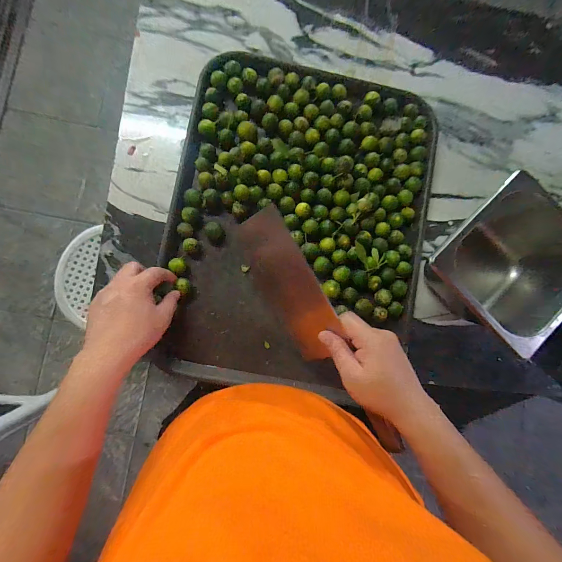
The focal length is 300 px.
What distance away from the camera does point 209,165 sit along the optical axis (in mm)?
402

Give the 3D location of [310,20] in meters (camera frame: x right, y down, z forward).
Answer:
(0.044, -0.395, 0.449)

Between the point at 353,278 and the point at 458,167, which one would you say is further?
the point at 458,167

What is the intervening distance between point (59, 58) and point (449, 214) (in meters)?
1.742

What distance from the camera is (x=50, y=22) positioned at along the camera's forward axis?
51.69 inches

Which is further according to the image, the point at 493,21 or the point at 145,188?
the point at 493,21

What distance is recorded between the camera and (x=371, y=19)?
0.458 meters

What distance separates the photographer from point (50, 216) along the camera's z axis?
1233mm

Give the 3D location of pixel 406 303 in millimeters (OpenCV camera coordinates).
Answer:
(171, 31, 410)

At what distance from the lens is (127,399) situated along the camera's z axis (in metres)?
1.208

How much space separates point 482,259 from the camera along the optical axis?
0.452m

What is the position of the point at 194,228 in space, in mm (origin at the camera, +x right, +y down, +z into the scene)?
(-117, -70, 401)

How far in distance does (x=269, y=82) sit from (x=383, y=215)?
0.245 metres

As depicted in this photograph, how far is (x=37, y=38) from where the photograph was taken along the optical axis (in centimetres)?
130.2

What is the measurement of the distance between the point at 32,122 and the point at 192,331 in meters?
1.508

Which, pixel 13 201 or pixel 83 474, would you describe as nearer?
pixel 83 474

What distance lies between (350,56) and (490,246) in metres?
0.358

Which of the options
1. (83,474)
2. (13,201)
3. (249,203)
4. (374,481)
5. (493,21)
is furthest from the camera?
(13,201)

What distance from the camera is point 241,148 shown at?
39.4 cm

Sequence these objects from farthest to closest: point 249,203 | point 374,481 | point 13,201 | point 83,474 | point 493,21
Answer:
point 13,201, point 493,21, point 249,203, point 83,474, point 374,481

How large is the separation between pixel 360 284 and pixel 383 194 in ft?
0.433

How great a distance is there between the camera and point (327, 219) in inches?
16.06

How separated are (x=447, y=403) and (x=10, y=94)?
193.0cm
